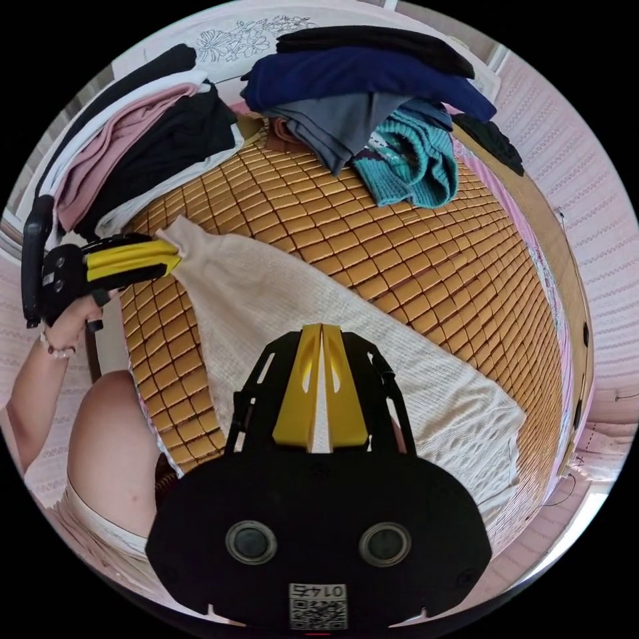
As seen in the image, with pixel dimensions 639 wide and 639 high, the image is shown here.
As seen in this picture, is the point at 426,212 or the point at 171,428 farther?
the point at 426,212

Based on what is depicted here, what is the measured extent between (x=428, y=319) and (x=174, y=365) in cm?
32.1

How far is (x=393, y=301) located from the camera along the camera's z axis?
8.42 inches

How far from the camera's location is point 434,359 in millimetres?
206

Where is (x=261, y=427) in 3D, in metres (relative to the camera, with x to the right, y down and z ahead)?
(-0.022, 0.037, 0.061)

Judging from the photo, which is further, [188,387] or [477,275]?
[477,275]

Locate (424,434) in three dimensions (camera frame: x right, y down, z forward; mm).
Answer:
(130, 135, 193)

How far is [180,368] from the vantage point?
182mm

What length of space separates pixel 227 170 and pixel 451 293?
399 millimetres

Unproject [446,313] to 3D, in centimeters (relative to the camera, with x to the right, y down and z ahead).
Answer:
(16.8, -1.9, 21.9)

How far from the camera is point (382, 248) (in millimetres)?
222

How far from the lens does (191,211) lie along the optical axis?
208mm

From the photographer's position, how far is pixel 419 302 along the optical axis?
21.7cm

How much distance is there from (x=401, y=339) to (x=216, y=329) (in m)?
0.21

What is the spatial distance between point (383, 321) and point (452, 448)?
0.711 ft

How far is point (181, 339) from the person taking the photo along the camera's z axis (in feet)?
0.61

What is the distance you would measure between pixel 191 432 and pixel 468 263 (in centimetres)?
46.3

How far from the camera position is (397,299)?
215 mm

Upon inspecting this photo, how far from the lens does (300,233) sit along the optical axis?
0.702ft

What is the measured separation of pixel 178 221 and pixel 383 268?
0.30 m

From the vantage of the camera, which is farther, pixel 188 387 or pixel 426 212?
pixel 426 212
